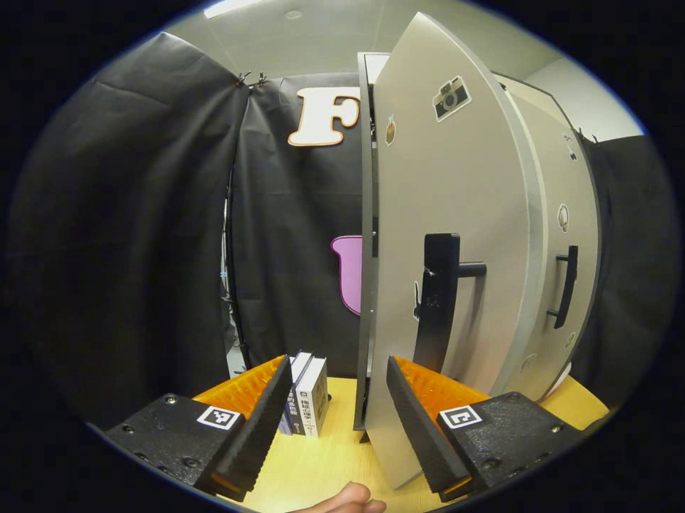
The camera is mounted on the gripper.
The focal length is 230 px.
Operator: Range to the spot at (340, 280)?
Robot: Approximately 71.6 cm.
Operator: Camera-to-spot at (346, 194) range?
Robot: Maybe 67.6 cm.
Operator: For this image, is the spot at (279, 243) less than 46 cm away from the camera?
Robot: No.
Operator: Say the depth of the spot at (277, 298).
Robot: The spot at (277, 298) sits about 73.0 cm away.
